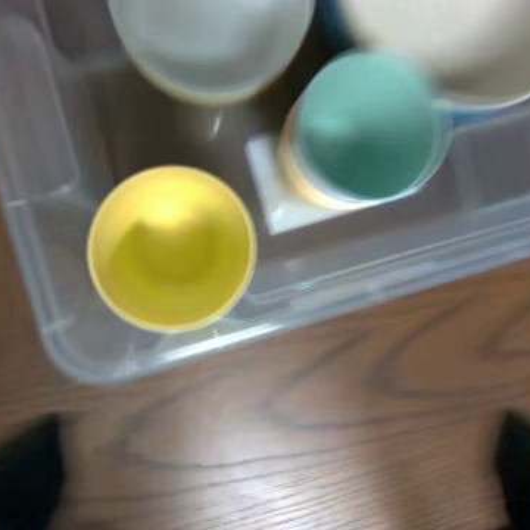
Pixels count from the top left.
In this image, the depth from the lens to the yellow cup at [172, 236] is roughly twenty-five centimetres.
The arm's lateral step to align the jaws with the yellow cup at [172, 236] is five centimetres to the left.
